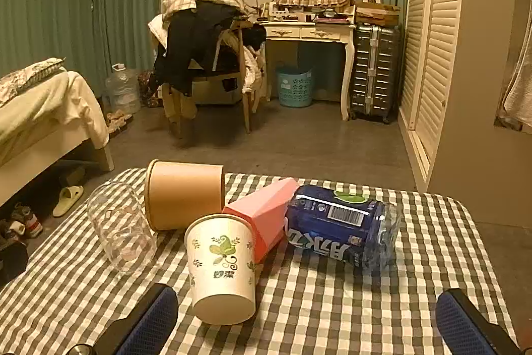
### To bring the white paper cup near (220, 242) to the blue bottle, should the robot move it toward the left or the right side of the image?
right

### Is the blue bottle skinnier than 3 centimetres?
No

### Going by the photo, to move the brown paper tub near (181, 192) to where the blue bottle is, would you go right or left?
right

